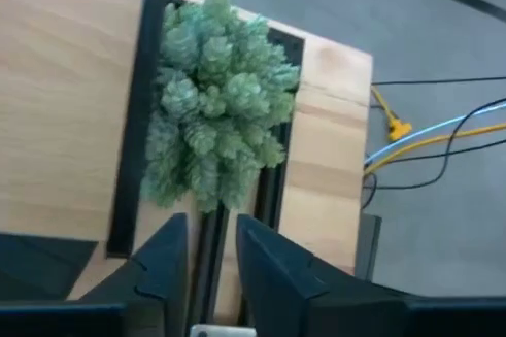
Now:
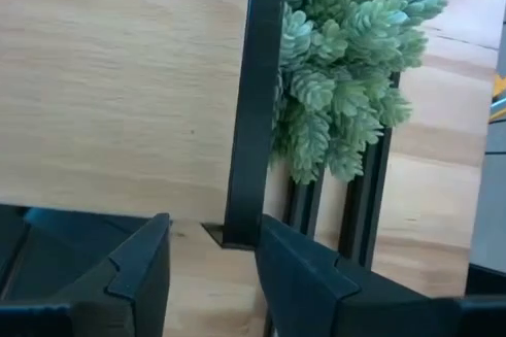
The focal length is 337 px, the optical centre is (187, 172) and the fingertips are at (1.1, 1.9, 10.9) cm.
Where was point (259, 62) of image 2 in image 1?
[138, 120]
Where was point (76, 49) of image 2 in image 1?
out of view
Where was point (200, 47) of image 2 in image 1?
[103, 104]
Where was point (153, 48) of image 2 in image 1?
[63, 103]
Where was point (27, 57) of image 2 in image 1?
out of view
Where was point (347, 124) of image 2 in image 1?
[232, 164]
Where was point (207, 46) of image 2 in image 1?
[109, 103]
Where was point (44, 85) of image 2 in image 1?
out of view
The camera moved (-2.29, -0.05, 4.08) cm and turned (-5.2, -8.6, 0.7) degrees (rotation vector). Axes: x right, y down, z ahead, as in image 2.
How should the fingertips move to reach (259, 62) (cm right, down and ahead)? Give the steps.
In image 1: (138, 120)
Lens distortion: small
With the camera's turn undone = (138, 120) rotated by (5.2, 8.6, -0.7) degrees = (188, 89)
Parallax in x = 188 − 259 = -71 px
Pixels from centre = 188 − 187 = 1 px
Depth = (focal length × move right − pixels from centre × move ahead) ÷ parallax = (337 × (-2.29) − 1 × 4.08) ÷ (-71) = (-771.73 − 4.08) ÷ (-71) = -775.81 ÷ (-71) = 10.9 cm
Right of the camera = (x − centre x) × depth ÷ focal length = (259 − 187) × 10.9 ÷ 337 = 2.3 cm
Down from the camera = (y − centre y) × depth ÷ focal length = (62 − 172) × 10.9 ÷ 337 = -3.6 cm
From the fingertips = (right, down, depth) − fingertips = (2.3, -3.6, 10.9) − (1.1, 1.9, 10.9) = (1.2, -5.5, 0.0) cm
Between the fingers? no
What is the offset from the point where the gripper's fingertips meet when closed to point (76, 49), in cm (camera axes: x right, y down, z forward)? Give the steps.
In image 1: out of view, so can't triangulate
Depth ≈ 13.1 cm
Right of the camera = (x − centre x) × depth ÷ focal length = (76 − 187) × 13.1 ÷ 337 = -4.3 cm
Down from the camera = (y − centre y) × depth ÷ focal length = (49 − 172) × 13.1 ÷ 337 = -4.8 cm
From the fingertips = (right, down, depth) − fingertips = (-4.3, -4.8, 13.1) − (1.1, 1.9, 10.9) = (-5.4, -6.7, 2.2) cm
Between the fingers? no
